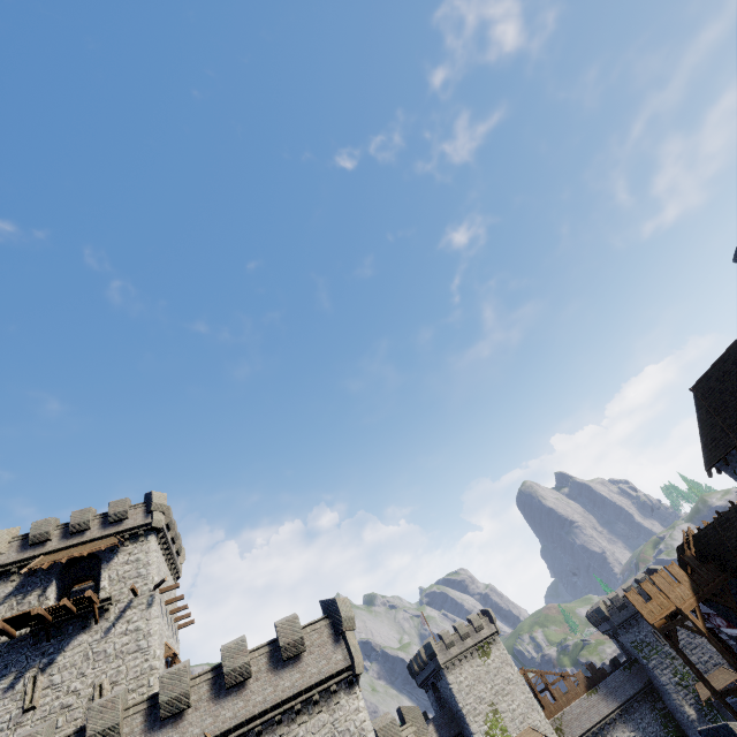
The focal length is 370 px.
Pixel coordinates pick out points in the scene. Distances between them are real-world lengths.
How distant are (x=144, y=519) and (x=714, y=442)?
155ft

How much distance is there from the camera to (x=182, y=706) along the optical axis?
18391 mm

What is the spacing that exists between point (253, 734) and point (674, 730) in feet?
192

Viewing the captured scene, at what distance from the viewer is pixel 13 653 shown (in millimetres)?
23516

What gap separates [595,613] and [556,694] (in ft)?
39.5

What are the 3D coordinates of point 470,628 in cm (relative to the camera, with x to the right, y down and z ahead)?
(1433, 3651, 5181)

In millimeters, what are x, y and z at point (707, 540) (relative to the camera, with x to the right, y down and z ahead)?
(27365, 13892, 29734)

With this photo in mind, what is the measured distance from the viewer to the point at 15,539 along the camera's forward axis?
92.0 ft

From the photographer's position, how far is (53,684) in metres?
22.7

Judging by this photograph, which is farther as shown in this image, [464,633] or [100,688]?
[464,633]

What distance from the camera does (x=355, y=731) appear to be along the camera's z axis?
1912 centimetres

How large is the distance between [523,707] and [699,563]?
112ft

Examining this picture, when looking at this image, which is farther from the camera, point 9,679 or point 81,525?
point 81,525

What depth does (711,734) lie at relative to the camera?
37.8ft

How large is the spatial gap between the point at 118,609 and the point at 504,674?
48.4 meters

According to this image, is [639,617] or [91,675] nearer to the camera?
[91,675]

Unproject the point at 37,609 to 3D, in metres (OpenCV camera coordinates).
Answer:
(-21.17, 15.43, 23.56)

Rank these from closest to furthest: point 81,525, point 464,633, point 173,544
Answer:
point 81,525, point 173,544, point 464,633

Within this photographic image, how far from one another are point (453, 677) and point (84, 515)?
47.5m

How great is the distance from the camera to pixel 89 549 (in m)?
27.9

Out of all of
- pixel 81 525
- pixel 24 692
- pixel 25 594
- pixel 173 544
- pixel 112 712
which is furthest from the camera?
pixel 173 544

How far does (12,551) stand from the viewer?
1082 inches

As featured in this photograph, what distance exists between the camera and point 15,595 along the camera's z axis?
25828mm
